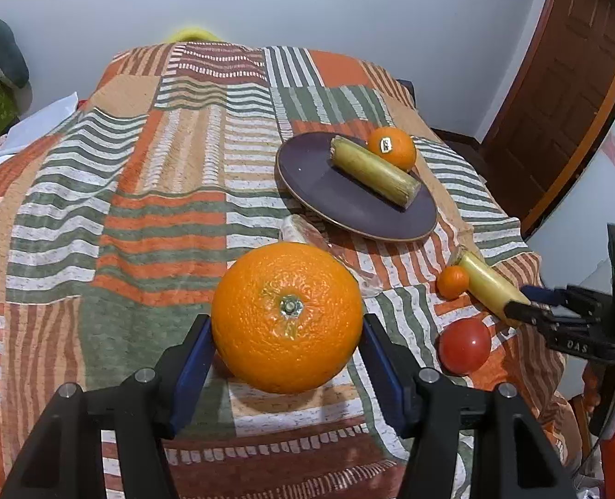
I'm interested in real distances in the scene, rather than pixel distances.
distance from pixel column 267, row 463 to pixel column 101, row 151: 34 cm
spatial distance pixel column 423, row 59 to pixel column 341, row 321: 177 cm
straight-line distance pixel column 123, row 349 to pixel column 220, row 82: 45 cm
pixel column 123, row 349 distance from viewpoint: 14 cm
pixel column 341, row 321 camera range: 10 cm
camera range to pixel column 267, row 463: 12 cm
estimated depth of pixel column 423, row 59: 128 cm
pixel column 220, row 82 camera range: 42 cm
